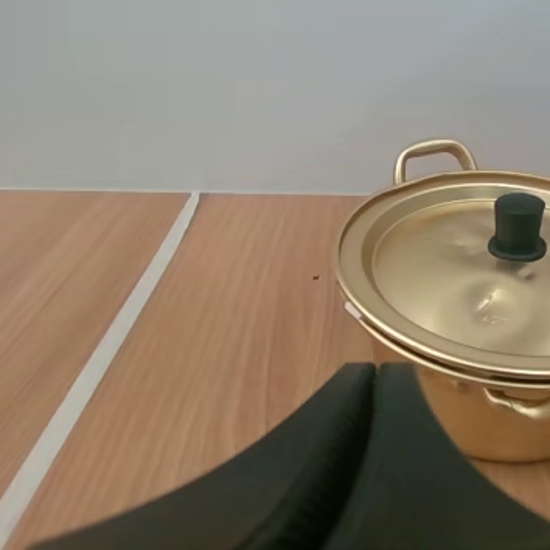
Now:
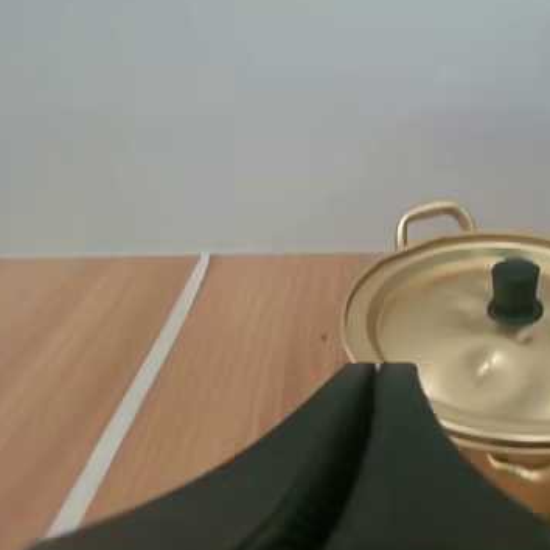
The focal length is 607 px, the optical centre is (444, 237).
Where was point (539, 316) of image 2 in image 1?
[542, 254]
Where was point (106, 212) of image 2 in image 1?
[93, 144]
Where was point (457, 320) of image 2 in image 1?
[456, 255]
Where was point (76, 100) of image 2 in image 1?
[61, 22]
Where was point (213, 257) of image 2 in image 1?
[204, 195]
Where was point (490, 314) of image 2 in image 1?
[490, 250]
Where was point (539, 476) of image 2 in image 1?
[538, 412]
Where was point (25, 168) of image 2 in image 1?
[7, 94]
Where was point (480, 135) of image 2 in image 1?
[485, 76]
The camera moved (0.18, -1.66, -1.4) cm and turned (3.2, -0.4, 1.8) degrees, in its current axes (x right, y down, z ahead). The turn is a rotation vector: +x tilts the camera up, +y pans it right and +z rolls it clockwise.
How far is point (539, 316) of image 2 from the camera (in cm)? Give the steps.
In image 1: (542, 254)
Lens distortion: small
With the camera's turn undone = (542, 254) rotated by (-3.2, 0.4, -1.8) degrees = (548, 285)
Parallax in y = 285 - 316 = -31 px
Pixels from centre = 285 - 237 = 48 px
Depth = (focal length × move down - pixels from centre × move ahead) / parallax = (607 × (-1.66) - 48 × (-1.4)) / (-31) = (-1007.62 - (-67.2)) / (-31) = -940.42 / (-31) = 30.3 cm
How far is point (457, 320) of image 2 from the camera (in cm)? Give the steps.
In image 1: (456, 255)
Lens distortion: small
With the camera's turn undone = (456, 255) rotated by (-3.2, 0.4, -1.8) degrees = (461, 289)
Parallax in y = 289 - 320 = -31 px
Pixels from centre = 289 - 237 = 52 px
Depth = (focal length × move down - pixels from centre × move ahead) / parallax = (607 × (-1.66) - 52 × (-1.4)) / (-31) = (-1007.62 - (-72.8)) / (-31) = -934.82 / (-31) = 30.2 cm
